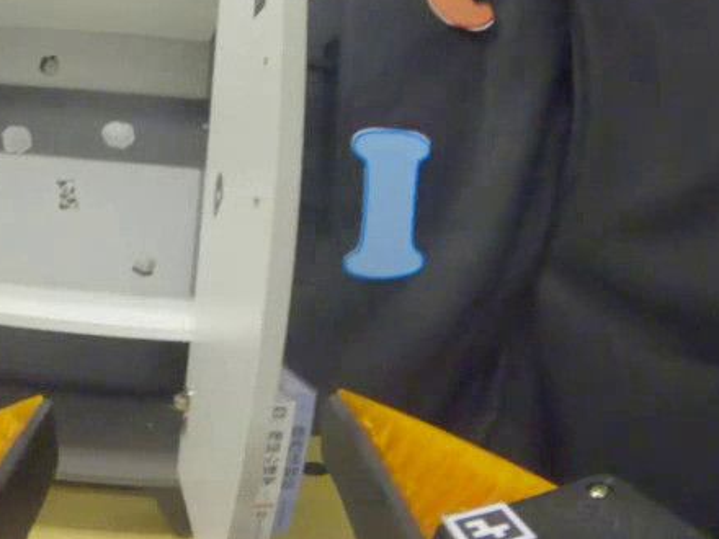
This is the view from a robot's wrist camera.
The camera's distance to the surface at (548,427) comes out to 110.8 cm.
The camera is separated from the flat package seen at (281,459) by 57.9 cm.
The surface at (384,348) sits 107.3 cm from the camera.
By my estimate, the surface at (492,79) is 108.4 cm from the camera.
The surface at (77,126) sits 69.8 cm from the camera.
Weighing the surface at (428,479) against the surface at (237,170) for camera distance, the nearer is the surface at (428,479).
